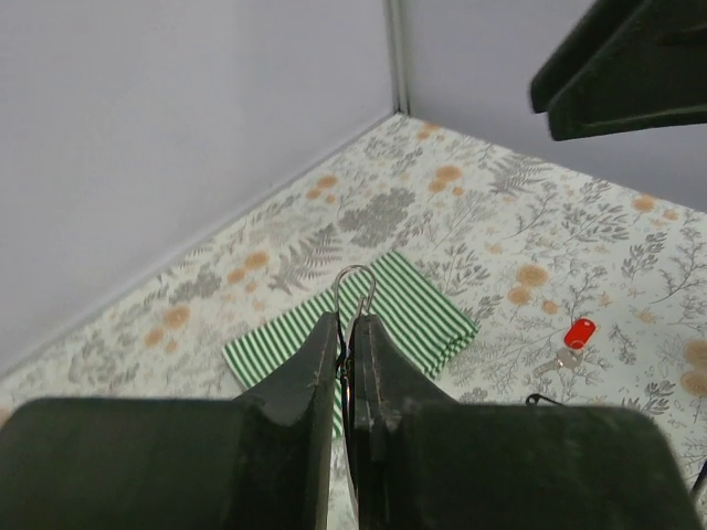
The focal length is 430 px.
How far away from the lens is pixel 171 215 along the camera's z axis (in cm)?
71.2

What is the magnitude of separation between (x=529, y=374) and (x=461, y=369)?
0.076 meters

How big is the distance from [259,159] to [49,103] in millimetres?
327

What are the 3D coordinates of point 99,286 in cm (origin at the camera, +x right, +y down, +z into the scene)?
(-40.9, 2.5, 67.9)

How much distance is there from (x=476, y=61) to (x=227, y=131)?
0.466m

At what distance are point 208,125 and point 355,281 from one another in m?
0.349

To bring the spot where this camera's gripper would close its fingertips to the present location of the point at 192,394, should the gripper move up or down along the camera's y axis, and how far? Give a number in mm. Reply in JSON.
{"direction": "down", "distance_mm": 137}

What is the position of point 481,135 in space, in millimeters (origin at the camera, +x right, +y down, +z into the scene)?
(244, -266, 837)

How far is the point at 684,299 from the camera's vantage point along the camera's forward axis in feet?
1.694

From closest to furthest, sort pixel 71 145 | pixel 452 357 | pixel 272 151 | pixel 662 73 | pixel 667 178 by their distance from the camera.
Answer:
pixel 662 73, pixel 452 357, pixel 71 145, pixel 667 178, pixel 272 151

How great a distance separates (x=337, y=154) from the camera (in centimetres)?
86.4

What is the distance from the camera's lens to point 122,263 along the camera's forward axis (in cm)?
68.8

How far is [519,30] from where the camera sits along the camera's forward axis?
691 millimetres

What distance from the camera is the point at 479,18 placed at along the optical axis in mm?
726

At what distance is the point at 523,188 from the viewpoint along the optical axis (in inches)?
27.67

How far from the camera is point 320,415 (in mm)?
66

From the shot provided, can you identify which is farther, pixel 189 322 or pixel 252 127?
pixel 252 127

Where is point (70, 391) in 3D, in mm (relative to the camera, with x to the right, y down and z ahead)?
(-388, 163, 576)

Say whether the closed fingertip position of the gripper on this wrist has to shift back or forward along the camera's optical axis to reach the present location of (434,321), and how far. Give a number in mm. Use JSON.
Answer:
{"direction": "forward", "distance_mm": 385}

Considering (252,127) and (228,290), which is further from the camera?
(252,127)

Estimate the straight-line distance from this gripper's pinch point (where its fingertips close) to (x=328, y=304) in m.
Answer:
0.441

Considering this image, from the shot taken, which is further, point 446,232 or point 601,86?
point 446,232

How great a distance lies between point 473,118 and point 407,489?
90.6 centimetres

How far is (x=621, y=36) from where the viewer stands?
4.73 inches

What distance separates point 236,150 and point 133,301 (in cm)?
30.3

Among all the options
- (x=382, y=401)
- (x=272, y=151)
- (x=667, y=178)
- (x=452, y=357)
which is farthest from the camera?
(x=272, y=151)

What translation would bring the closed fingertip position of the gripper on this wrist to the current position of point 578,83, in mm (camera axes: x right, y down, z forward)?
(71, -75, -21)
